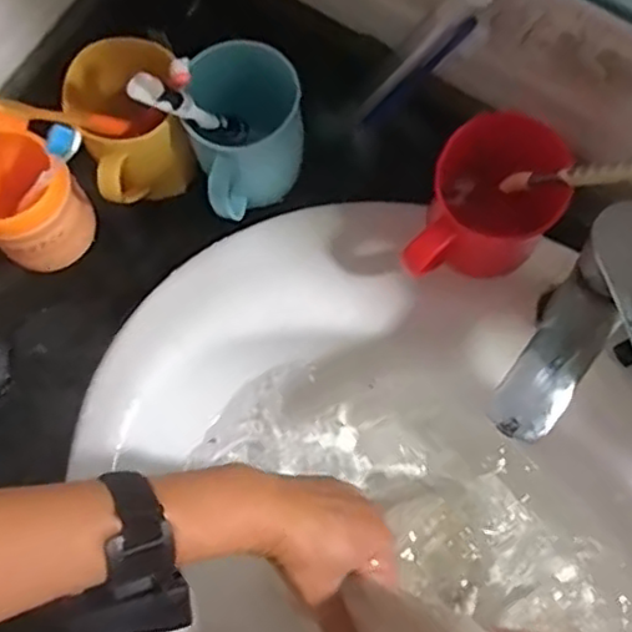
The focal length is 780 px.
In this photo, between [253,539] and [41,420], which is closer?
[253,539]

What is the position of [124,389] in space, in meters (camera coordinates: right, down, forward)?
(-0.139, 0.054, 0.563)

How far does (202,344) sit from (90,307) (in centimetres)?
9.9

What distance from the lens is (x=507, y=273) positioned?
1.915 feet

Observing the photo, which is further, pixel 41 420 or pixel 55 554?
pixel 41 420

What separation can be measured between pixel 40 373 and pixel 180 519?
0.780 ft

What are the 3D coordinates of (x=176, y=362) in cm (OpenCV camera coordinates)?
(-10.3, 3.5, 57.2)

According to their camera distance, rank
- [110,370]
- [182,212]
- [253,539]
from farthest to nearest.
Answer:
[182,212]
[110,370]
[253,539]

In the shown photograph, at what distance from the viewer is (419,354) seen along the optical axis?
0.599m

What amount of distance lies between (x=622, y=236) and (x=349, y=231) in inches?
8.58

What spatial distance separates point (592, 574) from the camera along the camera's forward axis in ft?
1.945

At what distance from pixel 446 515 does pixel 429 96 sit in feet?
1.077

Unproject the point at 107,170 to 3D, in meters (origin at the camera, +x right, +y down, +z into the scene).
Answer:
(-0.143, -0.099, 0.540)

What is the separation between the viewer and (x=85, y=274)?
61.6 cm

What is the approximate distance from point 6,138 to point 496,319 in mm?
379

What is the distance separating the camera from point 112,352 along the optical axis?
57.7 cm

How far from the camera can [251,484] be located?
17.72 inches

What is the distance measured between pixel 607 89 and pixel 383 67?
6.21 inches

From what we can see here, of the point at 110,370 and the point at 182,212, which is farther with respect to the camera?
the point at 182,212

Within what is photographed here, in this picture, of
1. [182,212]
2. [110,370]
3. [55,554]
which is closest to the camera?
[55,554]

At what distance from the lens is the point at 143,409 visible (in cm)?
56.0

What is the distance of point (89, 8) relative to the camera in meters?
0.629

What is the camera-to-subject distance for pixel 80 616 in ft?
1.356
